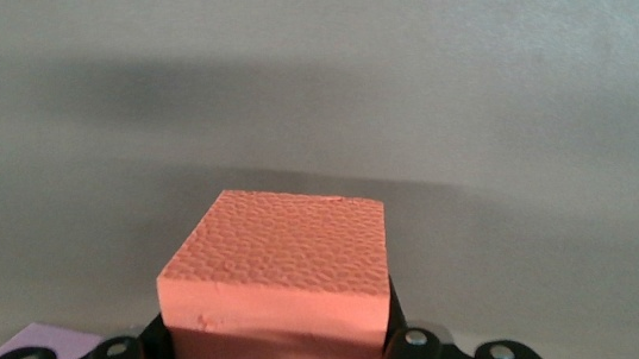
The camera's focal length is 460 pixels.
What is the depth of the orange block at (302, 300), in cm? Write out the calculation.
Physical size ≈ 5.6 cm
Opposite edges: (160, 300), (388, 300)
Apparent size = 388 − 160 = 228 px
Distance = focal length × physical size ÷ apparent size = 460 × 5.6 ÷ 228 = 11.3 cm
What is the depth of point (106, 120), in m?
0.231
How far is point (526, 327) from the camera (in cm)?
22.3
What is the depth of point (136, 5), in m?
0.219
